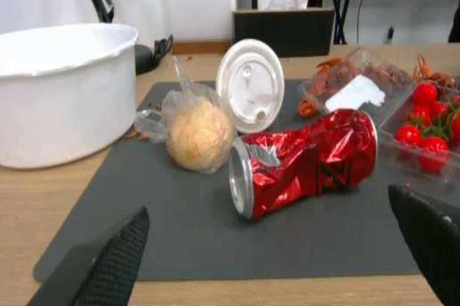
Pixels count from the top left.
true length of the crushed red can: 140 mm
